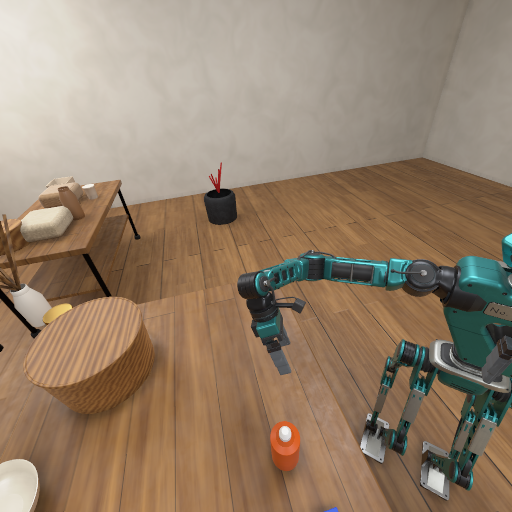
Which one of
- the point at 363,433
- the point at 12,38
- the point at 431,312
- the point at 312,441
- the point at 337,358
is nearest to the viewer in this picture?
the point at 312,441

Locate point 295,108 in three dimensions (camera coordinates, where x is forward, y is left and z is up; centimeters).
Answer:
(401.7, -61.4, 229.3)

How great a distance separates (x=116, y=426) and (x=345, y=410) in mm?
1277

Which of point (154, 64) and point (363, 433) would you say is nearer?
point (363, 433)

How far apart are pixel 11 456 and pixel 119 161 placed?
390.5cm

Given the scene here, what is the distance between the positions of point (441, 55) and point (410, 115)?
87.4 centimetres

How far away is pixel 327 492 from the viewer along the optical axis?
0.605m

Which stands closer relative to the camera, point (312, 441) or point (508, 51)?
point (312, 441)

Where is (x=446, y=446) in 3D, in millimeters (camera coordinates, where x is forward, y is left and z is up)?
(1349, -994, -994)

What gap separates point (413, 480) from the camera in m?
1.250

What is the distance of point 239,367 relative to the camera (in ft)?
2.868

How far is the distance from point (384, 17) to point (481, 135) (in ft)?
7.471

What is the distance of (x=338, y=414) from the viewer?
737mm

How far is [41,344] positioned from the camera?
30.59 inches

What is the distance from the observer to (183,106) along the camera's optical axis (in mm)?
3634

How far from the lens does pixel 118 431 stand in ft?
2.433

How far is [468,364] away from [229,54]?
4.134 metres

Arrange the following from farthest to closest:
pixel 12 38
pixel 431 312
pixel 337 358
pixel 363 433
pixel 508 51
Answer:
pixel 508 51 → pixel 12 38 → pixel 431 312 → pixel 337 358 → pixel 363 433

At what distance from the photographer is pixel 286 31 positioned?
345.3cm

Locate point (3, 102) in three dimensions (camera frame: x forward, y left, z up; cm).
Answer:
(314.7, 307.6, 187.0)

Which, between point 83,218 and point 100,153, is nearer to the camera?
point 83,218

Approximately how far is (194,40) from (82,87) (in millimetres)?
1531

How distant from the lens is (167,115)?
364.6 centimetres
